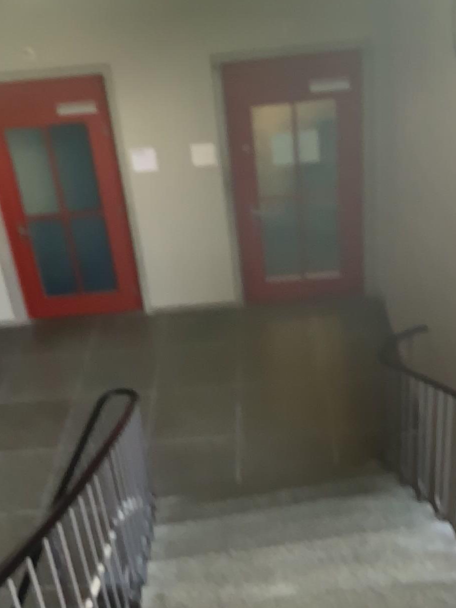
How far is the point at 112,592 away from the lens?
137 inches

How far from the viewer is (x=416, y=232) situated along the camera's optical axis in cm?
496

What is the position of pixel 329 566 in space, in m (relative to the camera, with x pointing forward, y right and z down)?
(3.95, 0.50, 1.28)

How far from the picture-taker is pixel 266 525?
4600mm

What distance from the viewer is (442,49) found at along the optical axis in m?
4.22

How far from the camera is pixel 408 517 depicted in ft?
14.9

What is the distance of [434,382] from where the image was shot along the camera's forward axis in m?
4.91

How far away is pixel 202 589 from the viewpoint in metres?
3.81

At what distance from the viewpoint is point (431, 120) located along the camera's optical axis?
15.0ft

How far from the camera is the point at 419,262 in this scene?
492 centimetres
